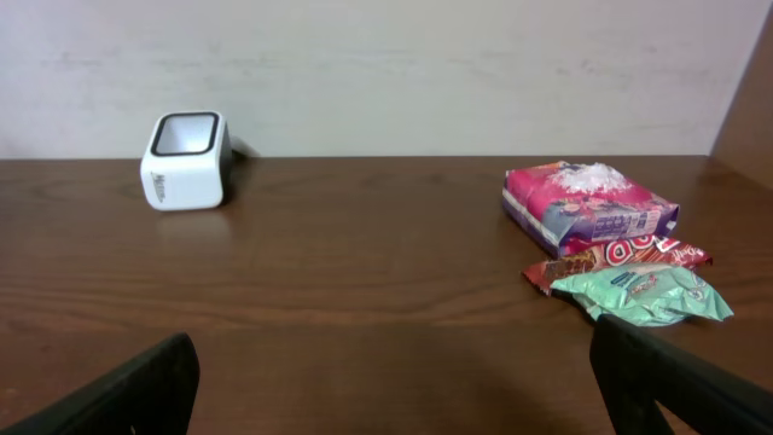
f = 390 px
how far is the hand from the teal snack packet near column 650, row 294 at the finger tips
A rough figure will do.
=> 0.30 m.
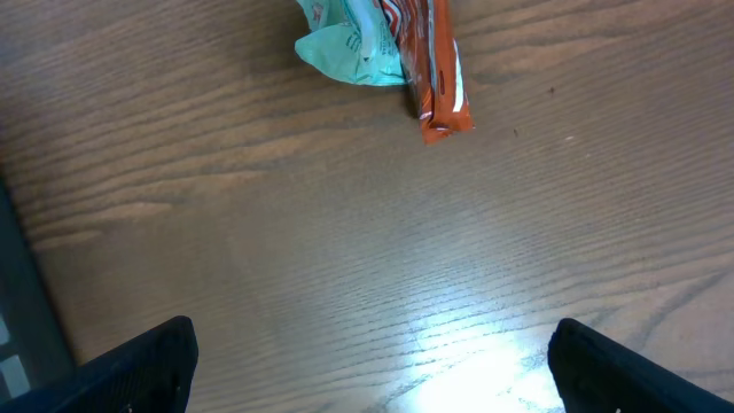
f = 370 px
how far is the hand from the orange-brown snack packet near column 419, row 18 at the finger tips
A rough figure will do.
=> 0.21 m.
